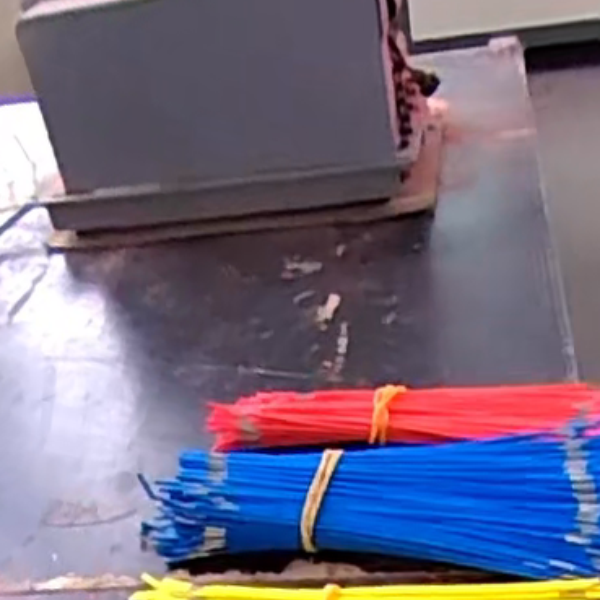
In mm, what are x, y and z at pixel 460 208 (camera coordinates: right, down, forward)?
(136, -76, 873)

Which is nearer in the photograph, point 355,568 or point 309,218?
point 355,568

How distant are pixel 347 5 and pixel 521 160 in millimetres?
220

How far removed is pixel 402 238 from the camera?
0.84m

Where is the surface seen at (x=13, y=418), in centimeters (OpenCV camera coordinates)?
(-19.1, 8.0, 70.0)

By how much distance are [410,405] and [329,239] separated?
0.30 m

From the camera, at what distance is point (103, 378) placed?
0.72 m

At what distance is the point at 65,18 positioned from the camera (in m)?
0.90

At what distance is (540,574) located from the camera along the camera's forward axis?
1.516ft

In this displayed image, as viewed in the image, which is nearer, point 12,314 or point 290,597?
point 290,597

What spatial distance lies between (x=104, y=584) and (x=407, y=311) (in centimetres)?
29.3

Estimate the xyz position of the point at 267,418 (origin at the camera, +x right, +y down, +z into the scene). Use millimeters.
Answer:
(-19, 71, 614)

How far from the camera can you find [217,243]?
2.891 ft

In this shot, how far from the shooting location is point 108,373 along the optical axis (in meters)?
0.73

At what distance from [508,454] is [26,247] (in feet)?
1.91

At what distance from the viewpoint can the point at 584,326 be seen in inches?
63.72

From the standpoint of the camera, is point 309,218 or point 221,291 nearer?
point 221,291

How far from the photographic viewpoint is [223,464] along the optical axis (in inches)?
21.43

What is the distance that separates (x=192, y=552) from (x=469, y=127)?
2.067 feet

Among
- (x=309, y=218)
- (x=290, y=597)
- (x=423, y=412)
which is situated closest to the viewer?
(x=290, y=597)

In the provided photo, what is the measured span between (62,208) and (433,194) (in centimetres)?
32.4

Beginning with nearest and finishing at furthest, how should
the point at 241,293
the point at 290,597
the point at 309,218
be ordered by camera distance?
the point at 290,597, the point at 241,293, the point at 309,218

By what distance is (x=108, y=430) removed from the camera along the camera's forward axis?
663 millimetres
